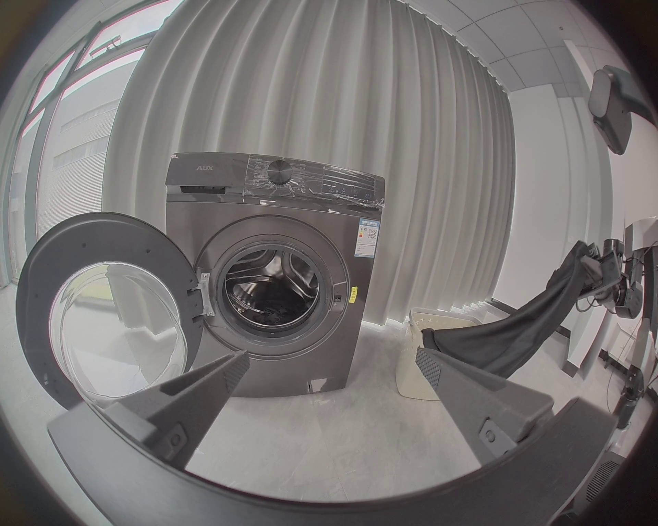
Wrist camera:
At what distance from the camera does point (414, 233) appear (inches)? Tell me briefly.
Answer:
From where the picture was taken, point (414, 233) is about 42.8 inches away.
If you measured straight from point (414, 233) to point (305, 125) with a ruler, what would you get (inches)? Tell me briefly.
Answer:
Straight-line distance, point (414, 233) to point (305, 125): 35.4 inches.
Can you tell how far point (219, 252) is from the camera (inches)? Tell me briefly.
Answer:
Seen from the camera, point (219, 252) lies at a depth of 16.2 inches.
